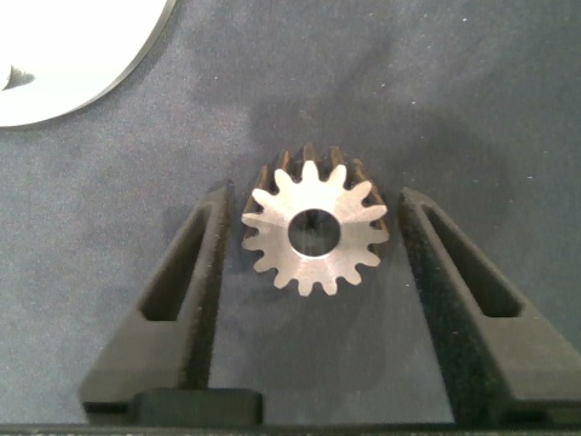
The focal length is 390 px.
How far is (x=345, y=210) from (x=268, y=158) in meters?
0.035

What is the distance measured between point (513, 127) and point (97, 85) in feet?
0.419

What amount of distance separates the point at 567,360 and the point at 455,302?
2.1 cm

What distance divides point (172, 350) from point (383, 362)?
11.2 centimetres

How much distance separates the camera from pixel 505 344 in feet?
0.237

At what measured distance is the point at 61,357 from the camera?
6.59 inches

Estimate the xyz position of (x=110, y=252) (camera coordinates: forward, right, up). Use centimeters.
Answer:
(14.7, -6.8, -1.3)

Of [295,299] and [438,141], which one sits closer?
[438,141]

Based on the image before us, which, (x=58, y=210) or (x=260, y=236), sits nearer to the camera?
(x=260, y=236)

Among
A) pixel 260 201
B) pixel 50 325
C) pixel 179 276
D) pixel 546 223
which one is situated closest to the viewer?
pixel 179 276

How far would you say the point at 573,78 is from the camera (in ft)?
0.387

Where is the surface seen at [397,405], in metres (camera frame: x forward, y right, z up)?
(0.168, 0.045, -0.080)

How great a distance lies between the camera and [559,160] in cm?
12.7

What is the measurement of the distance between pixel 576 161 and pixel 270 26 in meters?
0.105

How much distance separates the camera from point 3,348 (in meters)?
0.167

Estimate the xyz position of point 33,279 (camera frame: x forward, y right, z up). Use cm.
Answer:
(15.3, -10.3, -2.5)

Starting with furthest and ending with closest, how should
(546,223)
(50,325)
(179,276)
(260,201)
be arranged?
1. (50,325)
2. (546,223)
3. (260,201)
4. (179,276)

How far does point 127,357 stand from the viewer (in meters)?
0.070

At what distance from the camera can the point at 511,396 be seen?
65 millimetres

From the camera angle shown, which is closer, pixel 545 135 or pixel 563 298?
pixel 545 135

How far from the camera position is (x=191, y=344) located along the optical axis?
7.3 centimetres

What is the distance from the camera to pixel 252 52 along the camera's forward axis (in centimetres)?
11.9

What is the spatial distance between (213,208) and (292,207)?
2.2cm
